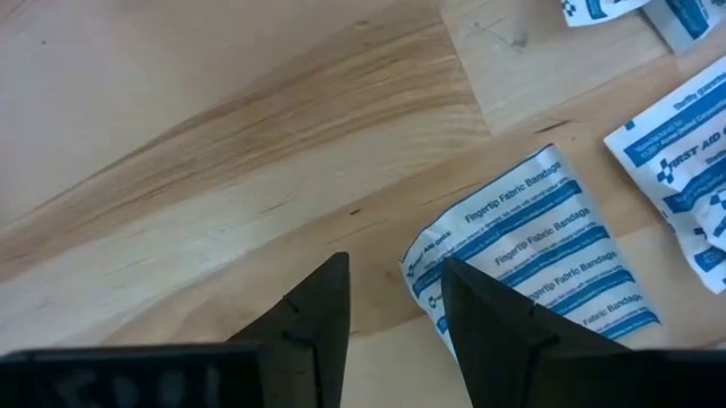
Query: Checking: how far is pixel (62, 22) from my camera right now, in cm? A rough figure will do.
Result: approx. 10 cm
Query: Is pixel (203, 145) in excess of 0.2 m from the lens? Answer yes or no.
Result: no
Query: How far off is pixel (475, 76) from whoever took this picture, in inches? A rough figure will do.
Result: approx. 4 in
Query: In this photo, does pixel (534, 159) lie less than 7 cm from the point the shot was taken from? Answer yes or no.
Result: no
